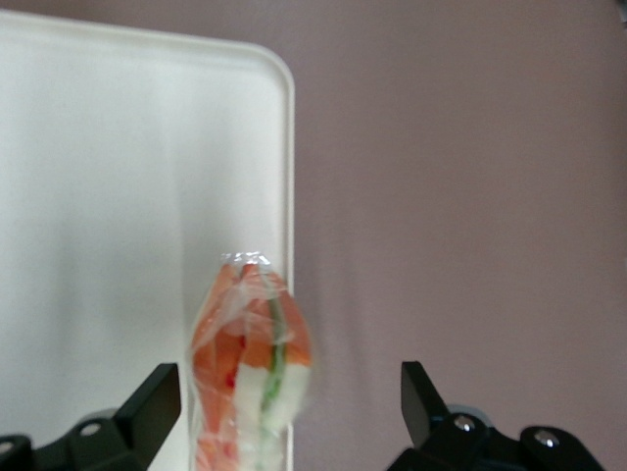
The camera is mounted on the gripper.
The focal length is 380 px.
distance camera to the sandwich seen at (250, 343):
16.7 cm.
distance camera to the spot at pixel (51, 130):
25.1 cm.
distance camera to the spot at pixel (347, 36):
31.6 cm.
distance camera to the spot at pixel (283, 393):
17.2 cm.
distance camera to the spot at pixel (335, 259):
28.2 cm.
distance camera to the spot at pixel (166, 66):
27.6 cm.
